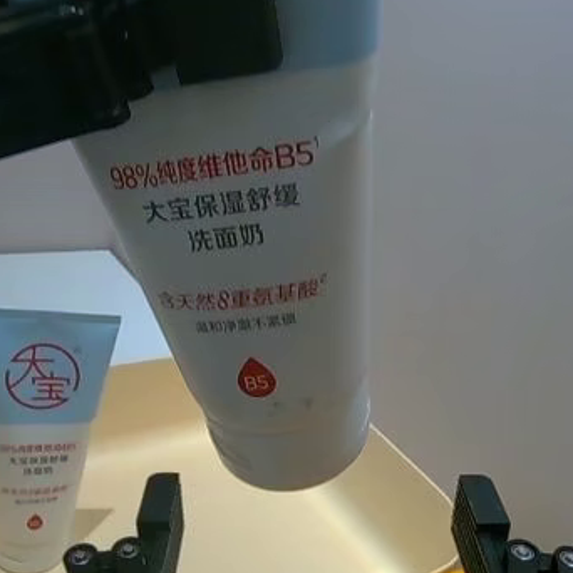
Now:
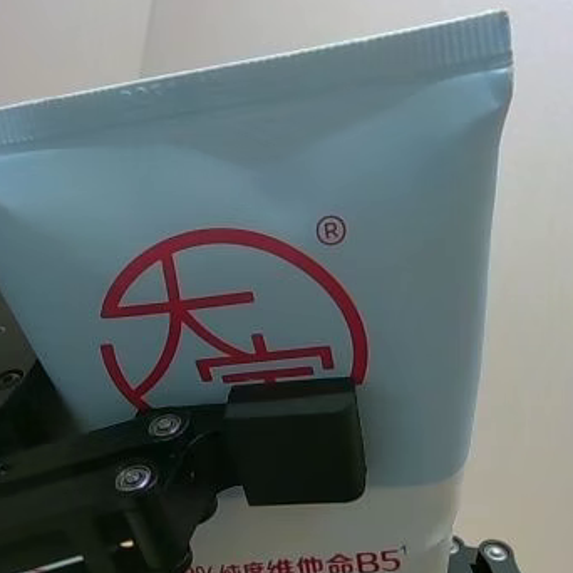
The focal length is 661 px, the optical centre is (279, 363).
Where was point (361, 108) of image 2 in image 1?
out of view
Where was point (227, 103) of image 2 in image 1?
out of view
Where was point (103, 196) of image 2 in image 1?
out of view
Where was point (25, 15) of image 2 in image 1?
out of view
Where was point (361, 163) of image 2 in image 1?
out of view
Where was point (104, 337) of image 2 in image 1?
out of view
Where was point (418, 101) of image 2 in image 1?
out of view
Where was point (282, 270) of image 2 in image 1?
out of view
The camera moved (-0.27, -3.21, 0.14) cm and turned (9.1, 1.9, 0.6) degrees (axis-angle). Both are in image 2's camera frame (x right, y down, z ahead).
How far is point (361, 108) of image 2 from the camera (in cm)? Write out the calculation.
Same point in image 1: out of view, so can't triangulate
Depth by eye ≈ 7.5 cm
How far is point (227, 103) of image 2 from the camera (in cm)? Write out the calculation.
Same point in image 1: out of view, so can't triangulate
Depth by eye ≈ 7.5 cm
